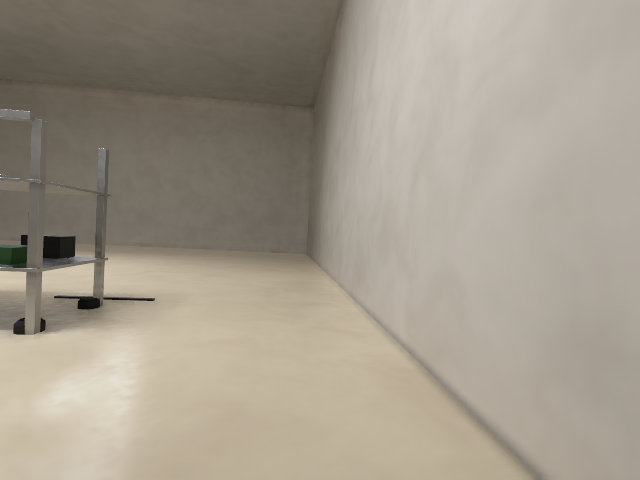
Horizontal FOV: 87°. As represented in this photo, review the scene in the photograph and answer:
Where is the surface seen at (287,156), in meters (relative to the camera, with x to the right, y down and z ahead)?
(-0.663, -1.704, 6.943)

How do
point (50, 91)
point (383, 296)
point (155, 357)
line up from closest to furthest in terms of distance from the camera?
point (155, 357), point (383, 296), point (50, 91)

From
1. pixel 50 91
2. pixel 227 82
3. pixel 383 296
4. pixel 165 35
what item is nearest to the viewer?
pixel 383 296

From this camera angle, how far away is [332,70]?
14.076 feet

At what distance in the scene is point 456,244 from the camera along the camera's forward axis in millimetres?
1043

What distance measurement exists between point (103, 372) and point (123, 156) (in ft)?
21.931

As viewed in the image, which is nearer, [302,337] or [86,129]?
[302,337]

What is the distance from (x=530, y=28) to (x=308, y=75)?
5284mm

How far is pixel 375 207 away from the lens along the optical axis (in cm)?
197.6

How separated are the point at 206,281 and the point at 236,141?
463.4cm

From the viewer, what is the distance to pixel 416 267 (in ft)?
4.395

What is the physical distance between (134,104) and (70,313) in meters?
6.207

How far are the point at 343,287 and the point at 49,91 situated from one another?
7144 mm

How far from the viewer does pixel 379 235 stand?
1.867 meters

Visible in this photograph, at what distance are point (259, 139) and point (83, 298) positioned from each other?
18.320ft

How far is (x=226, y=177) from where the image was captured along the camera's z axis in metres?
6.819

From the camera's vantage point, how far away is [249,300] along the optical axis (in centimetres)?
221.0

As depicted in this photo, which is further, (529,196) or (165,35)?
(165,35)

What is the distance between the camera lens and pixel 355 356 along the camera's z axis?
1300 millimetres

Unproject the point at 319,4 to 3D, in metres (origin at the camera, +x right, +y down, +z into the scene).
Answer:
(-0.006, -2.624, 3.791)

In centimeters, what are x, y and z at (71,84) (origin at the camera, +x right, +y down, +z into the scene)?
(-468.9, -293.4, 642.1)

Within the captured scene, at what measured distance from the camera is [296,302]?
2226mm
